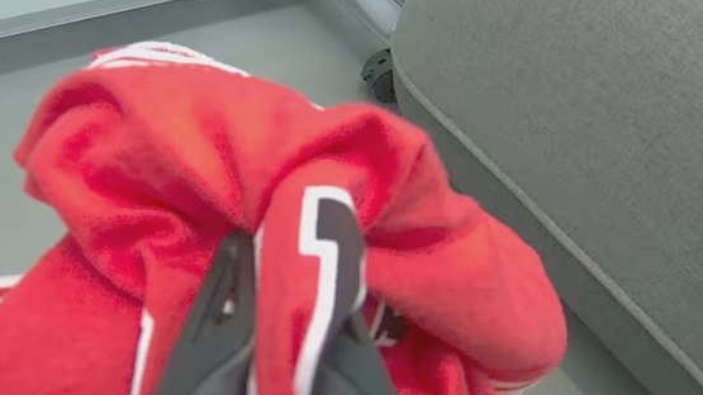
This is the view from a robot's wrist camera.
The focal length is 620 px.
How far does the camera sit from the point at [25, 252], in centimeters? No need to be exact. 52 centimeters or so.
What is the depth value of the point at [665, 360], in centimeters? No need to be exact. It's about 48 centimeters away.
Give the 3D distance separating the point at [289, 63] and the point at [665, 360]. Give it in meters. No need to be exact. It's about 0.52 meters.
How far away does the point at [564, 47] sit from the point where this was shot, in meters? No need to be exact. Close to 0.47 meters.
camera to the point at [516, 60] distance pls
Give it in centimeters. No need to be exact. About 50 centimeters from the camera.
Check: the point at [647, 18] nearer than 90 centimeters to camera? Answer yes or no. Yes
